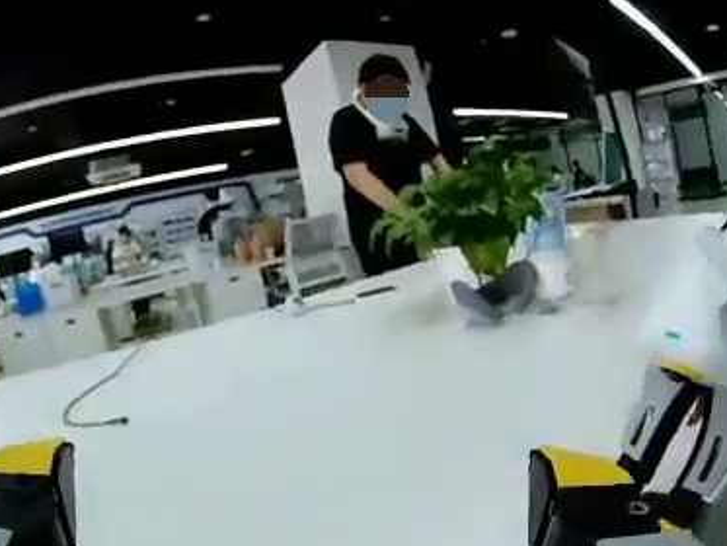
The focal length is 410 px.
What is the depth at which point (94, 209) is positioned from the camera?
424.1 cm

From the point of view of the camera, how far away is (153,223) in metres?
4.289

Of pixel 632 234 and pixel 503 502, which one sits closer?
pixel 503 502

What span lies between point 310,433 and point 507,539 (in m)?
0.277

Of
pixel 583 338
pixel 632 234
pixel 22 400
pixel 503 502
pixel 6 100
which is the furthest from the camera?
pixel 6 100

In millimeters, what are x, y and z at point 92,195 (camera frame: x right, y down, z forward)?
(-3318, -924, 4227)

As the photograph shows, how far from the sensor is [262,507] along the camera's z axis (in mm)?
333

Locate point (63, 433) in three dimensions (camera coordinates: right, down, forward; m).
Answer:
(-0.466, 0.270, 0.493)

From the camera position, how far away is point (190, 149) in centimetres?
445.0

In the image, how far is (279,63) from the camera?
334.5 centimetres

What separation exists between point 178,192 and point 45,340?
294.1 cm

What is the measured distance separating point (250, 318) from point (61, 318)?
5.627 ft

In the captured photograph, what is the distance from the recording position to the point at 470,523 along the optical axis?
274mm

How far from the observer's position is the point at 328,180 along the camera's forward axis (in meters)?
3.394

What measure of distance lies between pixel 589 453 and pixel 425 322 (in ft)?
1.678

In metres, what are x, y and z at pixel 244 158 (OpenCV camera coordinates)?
(-1.420, -1.376, 4.699)

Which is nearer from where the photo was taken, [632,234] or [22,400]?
[22,400]

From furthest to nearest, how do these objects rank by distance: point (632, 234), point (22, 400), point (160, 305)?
point (160, 305) → point (632, 234) → point (22, 400)

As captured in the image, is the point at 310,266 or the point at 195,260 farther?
the point at 195,260

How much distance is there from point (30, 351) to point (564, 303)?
104.09 inches

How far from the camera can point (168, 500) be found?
0.345 metres

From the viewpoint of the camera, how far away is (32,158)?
331.2cm

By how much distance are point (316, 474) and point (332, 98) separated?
10.329 feet
